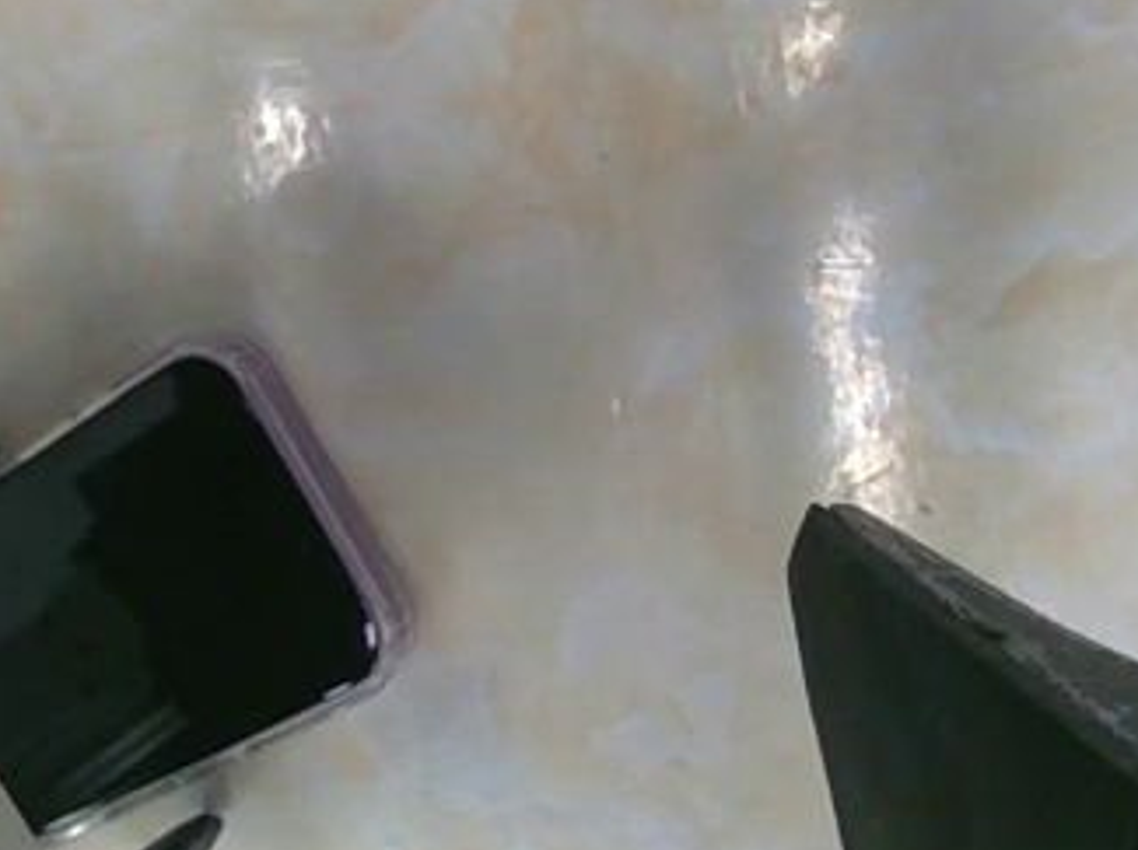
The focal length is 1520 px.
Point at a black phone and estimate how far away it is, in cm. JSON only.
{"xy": [180, 620], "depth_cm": 29.3}
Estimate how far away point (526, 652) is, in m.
0.278
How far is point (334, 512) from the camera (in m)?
0.278
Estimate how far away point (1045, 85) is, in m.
0.221
